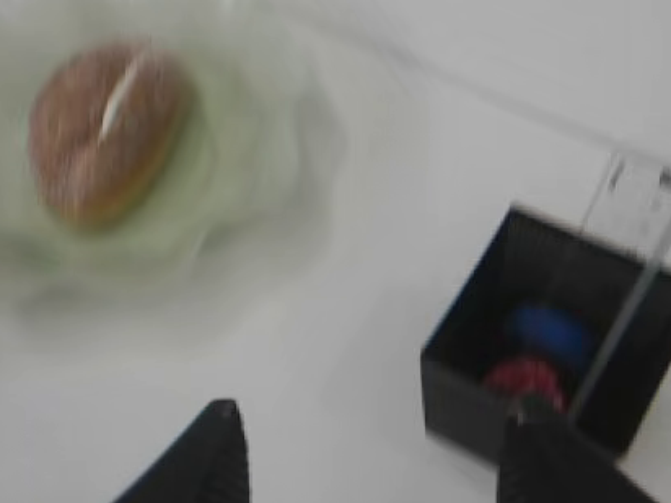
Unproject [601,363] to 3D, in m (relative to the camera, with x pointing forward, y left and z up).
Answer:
(0.304, -0.103, -0.043)

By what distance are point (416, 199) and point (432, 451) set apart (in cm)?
13.2

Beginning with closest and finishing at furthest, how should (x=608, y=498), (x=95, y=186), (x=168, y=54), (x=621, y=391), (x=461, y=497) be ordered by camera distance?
(x=608, y=498) → (x=621, y=391) → (x=461, y=497) → (x=95, y=186) → (x=168, y=54)

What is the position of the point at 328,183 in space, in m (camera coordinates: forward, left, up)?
(0.431, 0.004, 0.037)

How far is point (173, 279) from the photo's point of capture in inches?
15.05

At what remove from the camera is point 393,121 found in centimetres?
44.4

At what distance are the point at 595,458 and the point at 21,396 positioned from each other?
0.357 meters

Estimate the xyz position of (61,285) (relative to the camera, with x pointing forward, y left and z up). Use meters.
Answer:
(0.424, 0.142, -0.018)

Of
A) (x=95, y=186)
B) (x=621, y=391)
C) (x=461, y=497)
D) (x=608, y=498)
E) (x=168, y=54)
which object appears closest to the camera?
(x=608, y=498)

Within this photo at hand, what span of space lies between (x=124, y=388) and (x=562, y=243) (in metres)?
0.223

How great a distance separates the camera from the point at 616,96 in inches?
16.96

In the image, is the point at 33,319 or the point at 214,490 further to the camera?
the point at 33,319

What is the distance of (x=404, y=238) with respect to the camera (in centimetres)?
40.9

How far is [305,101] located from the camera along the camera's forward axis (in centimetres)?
45.8

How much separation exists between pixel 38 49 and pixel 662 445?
381 mm

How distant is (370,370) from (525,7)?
0.239 m

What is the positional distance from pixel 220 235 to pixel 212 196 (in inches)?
0.96

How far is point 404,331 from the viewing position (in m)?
0.385

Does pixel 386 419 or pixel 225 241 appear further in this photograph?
pixel 225 241

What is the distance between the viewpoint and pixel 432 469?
35.5 cm

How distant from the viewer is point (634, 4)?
17.99 inches

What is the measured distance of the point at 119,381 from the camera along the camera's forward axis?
15.54 inches

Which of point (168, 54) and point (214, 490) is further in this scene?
point (168, 54)
